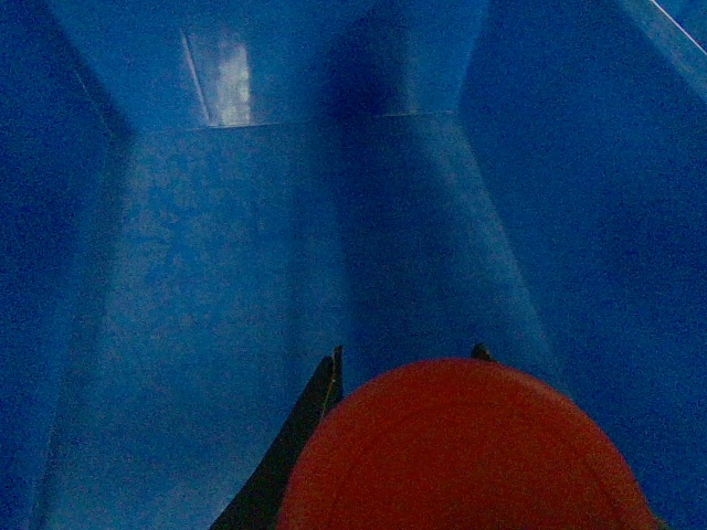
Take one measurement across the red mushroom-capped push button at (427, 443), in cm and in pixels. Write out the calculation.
True span ≈ 4.5 cm
Edge pixels: (306, 443), (612, 443)
Span in pixels = 612 - 306 = 306 px
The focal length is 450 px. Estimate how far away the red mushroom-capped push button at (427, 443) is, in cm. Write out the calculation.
Distance from the camera = focal length * true span / span in pixels = 450 * 4.5 / 306 = 6.6 cm
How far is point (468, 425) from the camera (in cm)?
7.3
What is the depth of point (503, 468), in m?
0.073
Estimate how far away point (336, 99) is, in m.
0.391
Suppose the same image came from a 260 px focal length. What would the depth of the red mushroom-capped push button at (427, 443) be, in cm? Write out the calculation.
Distance from the camera = focal length * true span / span in pixels = 260 * 4.5 / 306 = 3.8 cm
